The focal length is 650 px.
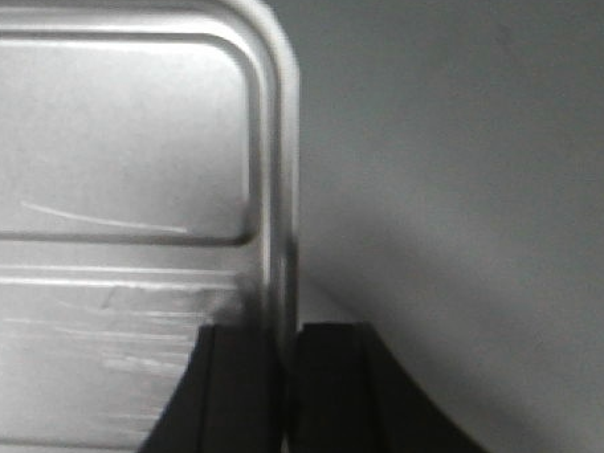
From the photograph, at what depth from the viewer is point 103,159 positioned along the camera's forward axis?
0.400 ft

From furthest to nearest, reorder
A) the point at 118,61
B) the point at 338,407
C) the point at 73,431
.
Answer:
the point at 73,431 > the point at 118,61 > the point at 338,407

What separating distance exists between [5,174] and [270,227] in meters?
0.052

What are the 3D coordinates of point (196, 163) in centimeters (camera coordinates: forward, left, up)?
(11.8, 1.9, 1.1)

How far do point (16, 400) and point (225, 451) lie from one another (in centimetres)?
7.9

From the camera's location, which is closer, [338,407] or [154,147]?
[338,407]

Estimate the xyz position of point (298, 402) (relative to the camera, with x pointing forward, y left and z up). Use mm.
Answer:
(91, 0, -24)

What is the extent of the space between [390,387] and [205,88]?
60 millimetres

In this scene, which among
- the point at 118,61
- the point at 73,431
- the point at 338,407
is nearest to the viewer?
the point at 338,407

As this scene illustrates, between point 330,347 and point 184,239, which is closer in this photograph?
point 330,347

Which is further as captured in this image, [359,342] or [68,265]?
[68,265]

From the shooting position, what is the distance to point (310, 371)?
9.6 centimetres

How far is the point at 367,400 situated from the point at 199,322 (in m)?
0.050

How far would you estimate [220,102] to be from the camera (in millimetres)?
116

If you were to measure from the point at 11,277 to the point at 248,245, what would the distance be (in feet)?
0.161

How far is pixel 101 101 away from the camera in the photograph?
0.381 ft

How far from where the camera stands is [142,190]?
12.3 centimetres

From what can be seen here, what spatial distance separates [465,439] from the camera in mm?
79

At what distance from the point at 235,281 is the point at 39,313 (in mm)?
42

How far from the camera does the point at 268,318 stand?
0.397 ft

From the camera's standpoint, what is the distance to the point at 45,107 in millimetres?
117

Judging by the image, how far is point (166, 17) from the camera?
0.108m

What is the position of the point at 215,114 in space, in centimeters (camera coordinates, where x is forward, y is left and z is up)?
(11.6, 1.6, 2.0)
